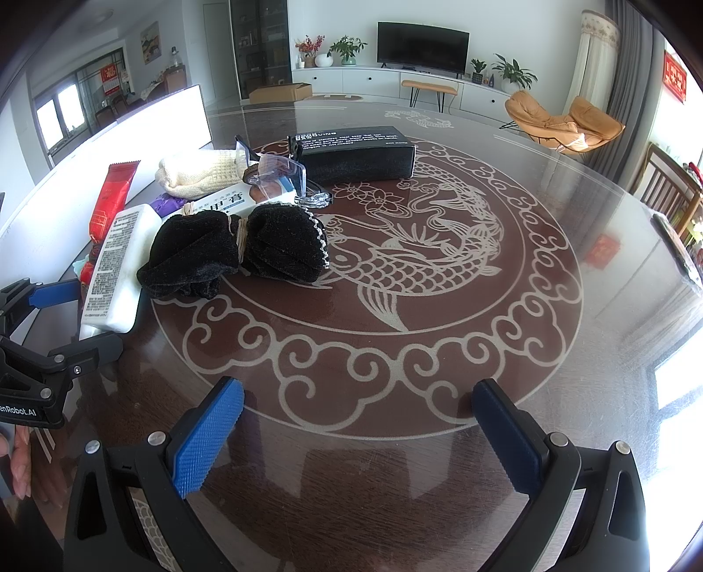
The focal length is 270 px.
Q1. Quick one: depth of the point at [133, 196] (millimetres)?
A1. 231mm

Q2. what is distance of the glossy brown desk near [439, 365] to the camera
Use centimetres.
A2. 11.9cm

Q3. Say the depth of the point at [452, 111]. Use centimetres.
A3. 190.9cm

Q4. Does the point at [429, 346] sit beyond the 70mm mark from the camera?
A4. yes

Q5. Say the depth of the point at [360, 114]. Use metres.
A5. 0.354m

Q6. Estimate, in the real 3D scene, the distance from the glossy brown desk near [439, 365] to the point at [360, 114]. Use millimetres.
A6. 402mm

